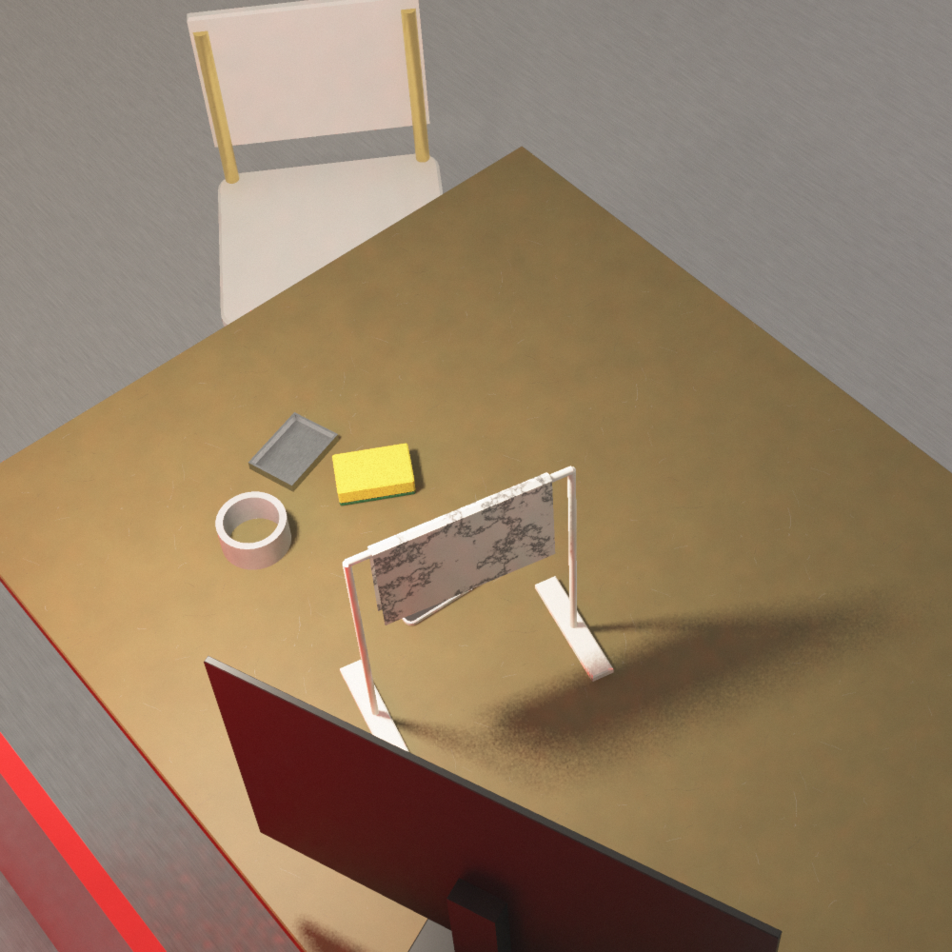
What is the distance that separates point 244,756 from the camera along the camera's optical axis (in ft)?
5.89

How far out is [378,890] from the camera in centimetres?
189.2

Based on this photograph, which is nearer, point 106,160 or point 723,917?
point 723,917

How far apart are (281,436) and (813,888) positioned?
0.96 m

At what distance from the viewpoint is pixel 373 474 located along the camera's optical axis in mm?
2369

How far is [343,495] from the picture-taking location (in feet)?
7.74

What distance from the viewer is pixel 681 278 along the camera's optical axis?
8.555 feet

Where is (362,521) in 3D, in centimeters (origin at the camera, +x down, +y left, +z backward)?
(6.2, 15.5, -236.1)

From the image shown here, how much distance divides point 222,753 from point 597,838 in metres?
0.48

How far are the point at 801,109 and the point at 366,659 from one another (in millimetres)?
2545

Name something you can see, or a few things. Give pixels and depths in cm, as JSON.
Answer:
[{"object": "tray", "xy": [293, 451], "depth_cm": 243.7}]

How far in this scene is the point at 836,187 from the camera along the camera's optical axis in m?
3.99

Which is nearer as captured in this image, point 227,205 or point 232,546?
point 232,546

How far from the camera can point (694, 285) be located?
2.60 meters

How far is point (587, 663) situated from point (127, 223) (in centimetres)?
223.8

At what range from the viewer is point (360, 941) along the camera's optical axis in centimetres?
199.4

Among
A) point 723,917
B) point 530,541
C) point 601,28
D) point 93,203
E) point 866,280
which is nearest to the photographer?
point 723,917

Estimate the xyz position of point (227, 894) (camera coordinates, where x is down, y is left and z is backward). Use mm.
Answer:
(725, 431, -3002)
